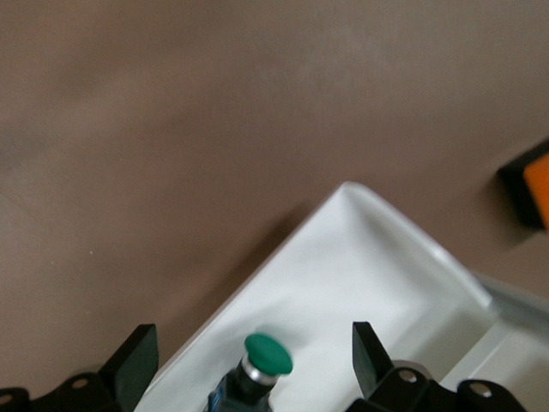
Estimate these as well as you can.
left-right and up-down from the gripper's centerline to the open white drawer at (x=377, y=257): right by 3.5 inches, up by 0.4 inches
gripper-frame offset to the button: right by 0.1 inches, down by 2.0 inches, forward by 2.0 inches
the open white drawer offset from the jaw tips along pointing direction: 3.7 inches
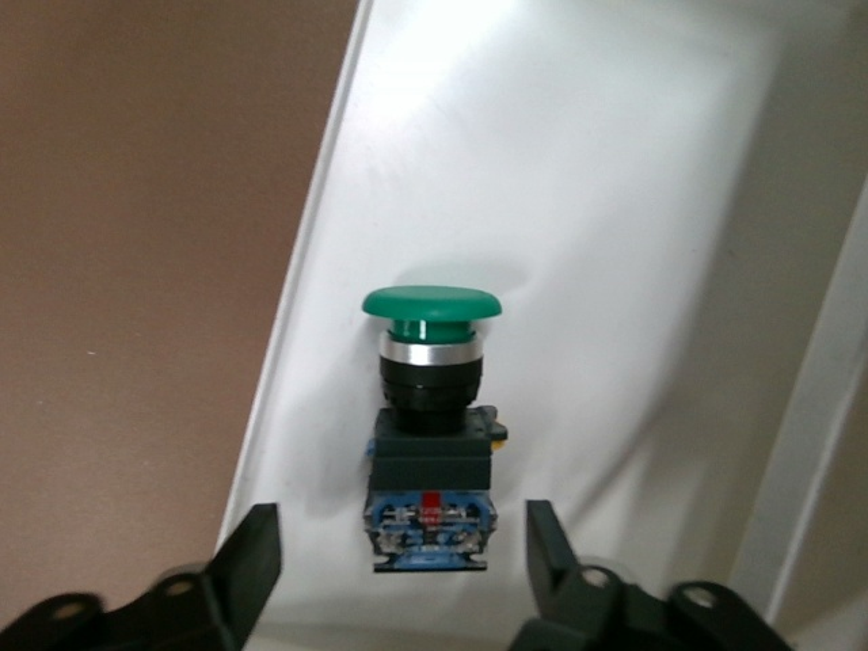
left-right and up-down from the gripper's centerline to the white drawer at (x=610, y=204): right by 3.4 inches, up by 4.1 inches
the white drawer at (x=610, y=204) offset from the jaw tips along pointing direction: 2.9 inches
